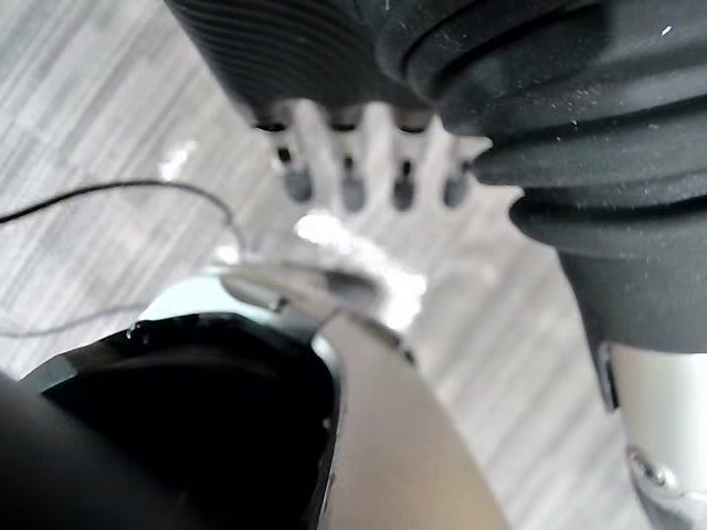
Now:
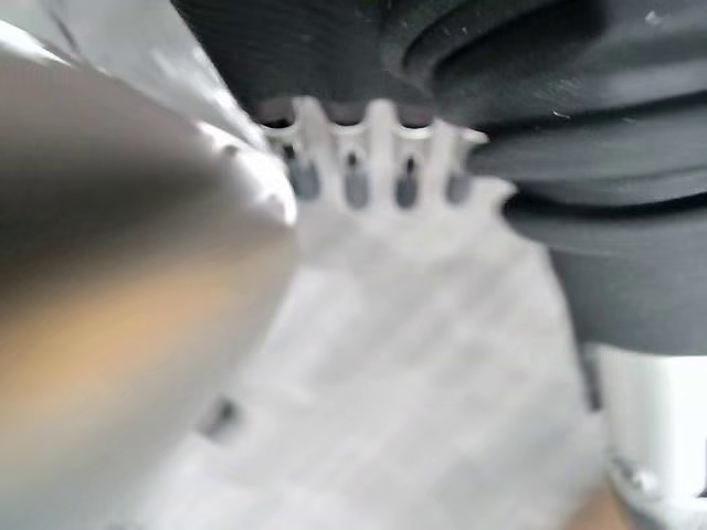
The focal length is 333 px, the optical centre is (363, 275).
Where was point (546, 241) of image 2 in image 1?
on the gripper
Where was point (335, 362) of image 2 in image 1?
[503, 476]
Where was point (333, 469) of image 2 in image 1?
out of view
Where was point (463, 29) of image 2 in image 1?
on the gripper
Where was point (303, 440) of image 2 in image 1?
out of view
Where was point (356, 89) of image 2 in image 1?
on the gripper
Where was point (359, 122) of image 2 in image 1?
on the gripper
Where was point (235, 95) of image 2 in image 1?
on the gripper
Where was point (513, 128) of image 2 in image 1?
on the gripper
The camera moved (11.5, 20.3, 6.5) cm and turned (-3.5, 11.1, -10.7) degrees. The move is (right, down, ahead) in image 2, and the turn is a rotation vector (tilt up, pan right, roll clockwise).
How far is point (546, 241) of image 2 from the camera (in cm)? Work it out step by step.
Match in image 1: it moves with the camera, so can't triangulate
Depth by eye ≈ 7.3 cm
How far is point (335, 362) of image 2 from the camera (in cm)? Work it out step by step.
Match in image 1: (503, 476)
Lens distortion: small
Without the rotation = (503, 476) rotated by (3.5, -11.1, 10.7) degrees = (395, 455)
Parallax in y = 455 - 362 = 93 px
Pixels from centre = 455 - 275 = 180 px
Depth = (focal length * move down - pixels from centre * move ahead) / parallax = (333 * 20.3 - 180 * 6.5) / 93 = (6759.9 - 1170) / 93 = 5589.9 / 93 = 60.1 cm
